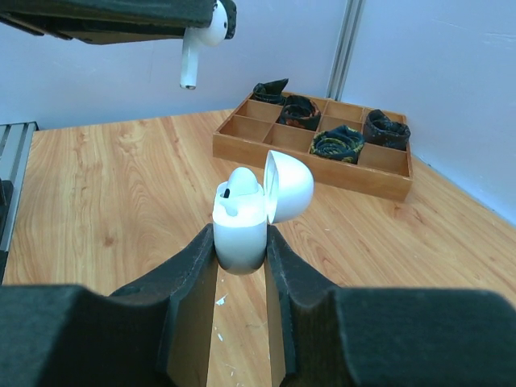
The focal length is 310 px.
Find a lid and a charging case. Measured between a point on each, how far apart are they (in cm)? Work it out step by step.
Lid: pixel (287, 177), depth: about 11.4 cm
Charging case: pixel (253, 205), depth: about 11.8 cm
Gap in the image plane: about 1.6 cm
Depth gap = 11.8 - 11.4 = 0.4 cm
Distance = sqrt(gap in the image plane^2 + depth gap^2) = sqrt(1.6^2 + 0.4^2) = 1.6 cm
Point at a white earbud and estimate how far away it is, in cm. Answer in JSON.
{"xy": [212, 35], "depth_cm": 10.6}
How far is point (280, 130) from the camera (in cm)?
60.6
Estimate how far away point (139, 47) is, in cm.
61.9
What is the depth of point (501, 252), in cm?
45.3
